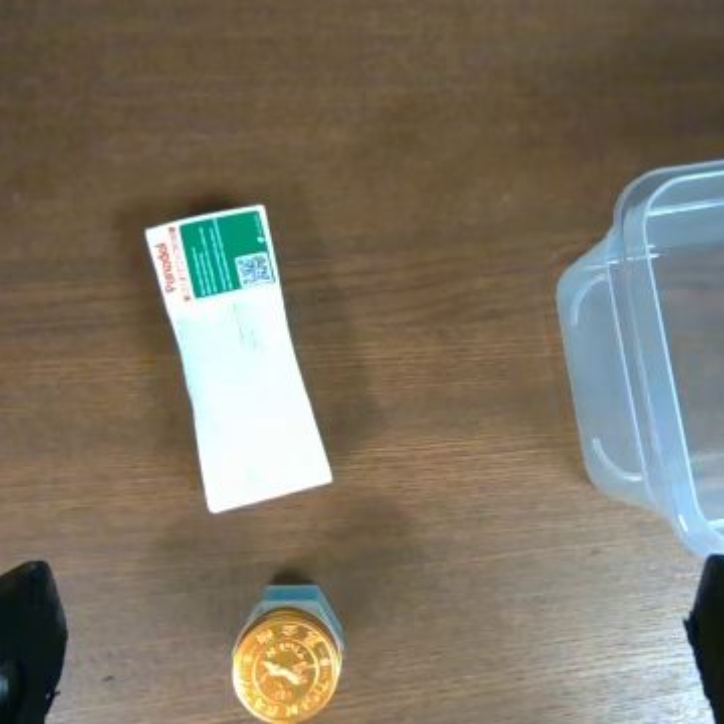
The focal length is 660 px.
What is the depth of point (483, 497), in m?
0.301
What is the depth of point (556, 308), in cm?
31.5
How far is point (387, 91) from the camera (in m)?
0.318
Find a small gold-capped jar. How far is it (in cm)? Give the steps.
Position in the image: (286, 672)
Endpoints: (234, 653), (342, 653)
Size in pixels = 342 − 234 = 108 px
Physical size ≈ 3.9 cm
Distance from the camera = focal length × physical size ÷ size in pixels = 660 × 3.9 ÷ 108 = 23.8 cm
